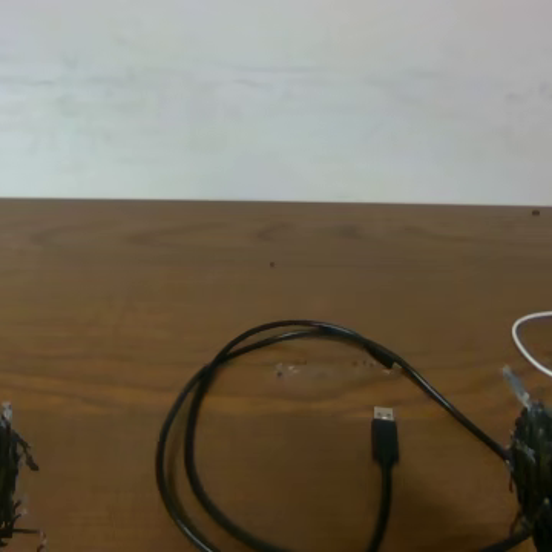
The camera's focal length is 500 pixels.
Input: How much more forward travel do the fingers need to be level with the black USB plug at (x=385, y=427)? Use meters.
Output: Approx. 0.169 m.
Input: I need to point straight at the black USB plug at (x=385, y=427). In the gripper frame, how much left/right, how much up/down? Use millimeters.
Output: 81 mm to the right / 143 mm down.
